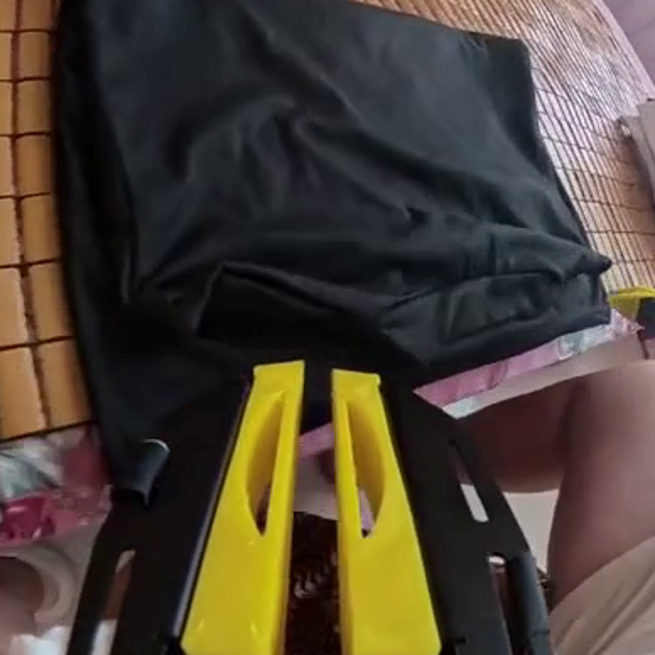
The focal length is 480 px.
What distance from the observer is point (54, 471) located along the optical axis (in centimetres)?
23.4

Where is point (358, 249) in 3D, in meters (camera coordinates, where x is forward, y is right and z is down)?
(0.348, 0.023, -0.058)

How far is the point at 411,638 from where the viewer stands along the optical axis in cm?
5.9

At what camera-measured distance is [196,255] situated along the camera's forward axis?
0.283 metres

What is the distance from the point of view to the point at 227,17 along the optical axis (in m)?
0.350

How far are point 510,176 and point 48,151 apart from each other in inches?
17.69

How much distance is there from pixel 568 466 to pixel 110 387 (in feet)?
1.724

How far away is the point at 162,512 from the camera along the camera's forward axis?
0.252 ft

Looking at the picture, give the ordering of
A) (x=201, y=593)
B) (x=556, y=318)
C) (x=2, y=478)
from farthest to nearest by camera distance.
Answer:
(x=556, y=318) → (x=2, y=478) → (x=201, y=593)

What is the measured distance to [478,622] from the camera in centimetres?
6.1

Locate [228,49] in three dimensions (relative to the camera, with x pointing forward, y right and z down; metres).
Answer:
(0.344, -0.079, -0.225)

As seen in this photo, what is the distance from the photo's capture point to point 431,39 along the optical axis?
0.497 meters

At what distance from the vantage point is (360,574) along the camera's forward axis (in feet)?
0.225

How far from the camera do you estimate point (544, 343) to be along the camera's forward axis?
0.454m

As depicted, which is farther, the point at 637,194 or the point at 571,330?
the point at 637,194

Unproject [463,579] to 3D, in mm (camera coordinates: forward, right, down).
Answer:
(67, 22, 40)

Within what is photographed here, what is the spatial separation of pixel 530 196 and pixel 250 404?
49.5cm

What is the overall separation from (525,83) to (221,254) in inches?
19.45

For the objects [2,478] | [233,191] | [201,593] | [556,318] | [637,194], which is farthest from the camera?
[637,194]

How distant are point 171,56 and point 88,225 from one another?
15.3 centimetres

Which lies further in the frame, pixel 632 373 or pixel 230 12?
pixel 632 373

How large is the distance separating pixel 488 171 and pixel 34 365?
45.2 cm

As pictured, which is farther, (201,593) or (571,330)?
(571,330)
